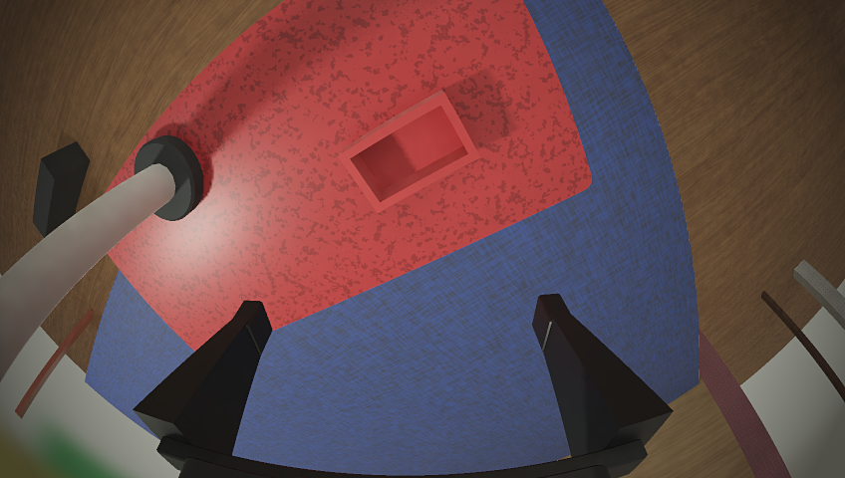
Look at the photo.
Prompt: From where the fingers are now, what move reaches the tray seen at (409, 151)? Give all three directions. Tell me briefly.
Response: Approximately 0.1 cm to the right, 2.0 cm up and 18.2 cm forward.

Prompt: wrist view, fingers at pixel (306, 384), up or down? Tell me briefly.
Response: Shift down, then it points at pixel (306, 384).

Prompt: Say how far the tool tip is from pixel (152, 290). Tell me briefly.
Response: I estimate 43.9 cm.

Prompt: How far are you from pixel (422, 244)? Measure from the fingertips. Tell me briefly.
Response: 20.2 cm, roughly.

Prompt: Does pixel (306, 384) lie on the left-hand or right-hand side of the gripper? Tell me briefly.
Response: I'd say left.

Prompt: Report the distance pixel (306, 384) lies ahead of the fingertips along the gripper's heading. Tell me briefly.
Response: Estimated 19.8 cm.

